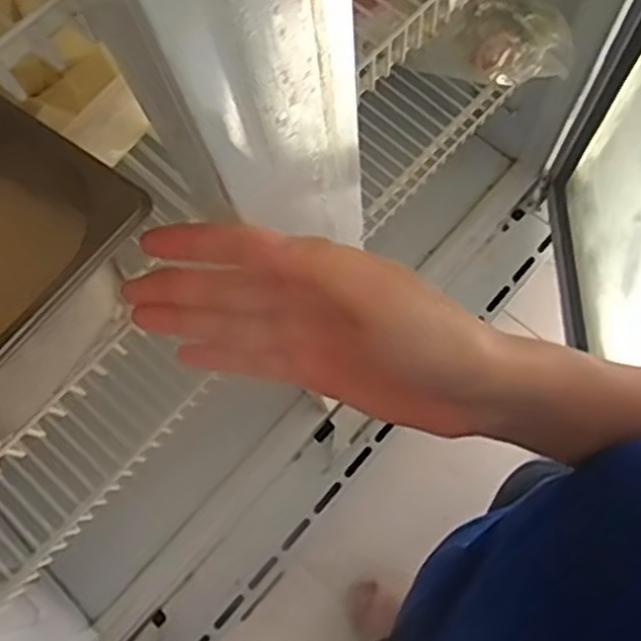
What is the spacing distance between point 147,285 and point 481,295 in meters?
0.728

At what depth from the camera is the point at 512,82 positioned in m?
0.678

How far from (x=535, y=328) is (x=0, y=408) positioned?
116.3 cm

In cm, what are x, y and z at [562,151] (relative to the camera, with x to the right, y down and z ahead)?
(31.2, -21.8, 91.8)

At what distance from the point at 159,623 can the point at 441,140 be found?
25.68 inches

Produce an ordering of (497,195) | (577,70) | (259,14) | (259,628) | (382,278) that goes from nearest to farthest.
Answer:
(259,14), (382,278), (577,70), (497,195), (259,628)

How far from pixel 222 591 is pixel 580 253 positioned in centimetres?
60.5

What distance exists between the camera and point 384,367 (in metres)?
0.292

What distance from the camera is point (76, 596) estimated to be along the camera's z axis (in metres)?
0.910

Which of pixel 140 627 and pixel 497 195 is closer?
pixel 140 627

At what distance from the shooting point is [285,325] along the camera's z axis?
323 millimetres

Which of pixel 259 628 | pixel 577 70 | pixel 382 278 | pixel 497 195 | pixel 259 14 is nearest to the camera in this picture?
pixel 259 14

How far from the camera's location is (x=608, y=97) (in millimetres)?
783

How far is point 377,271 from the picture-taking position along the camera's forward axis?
280mm

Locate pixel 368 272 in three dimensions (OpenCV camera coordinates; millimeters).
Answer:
(18, -19, 280)

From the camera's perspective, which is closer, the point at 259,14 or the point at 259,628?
the point at 259,14

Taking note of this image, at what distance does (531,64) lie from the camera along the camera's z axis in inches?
26.67

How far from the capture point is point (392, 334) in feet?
0.930

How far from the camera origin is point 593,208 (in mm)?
856

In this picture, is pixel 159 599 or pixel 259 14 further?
pixel 159 599

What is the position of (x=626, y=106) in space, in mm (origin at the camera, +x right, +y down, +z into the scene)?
(320, -223, 737)

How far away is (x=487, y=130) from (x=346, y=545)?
2.335 ft

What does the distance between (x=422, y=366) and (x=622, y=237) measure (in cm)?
57.2
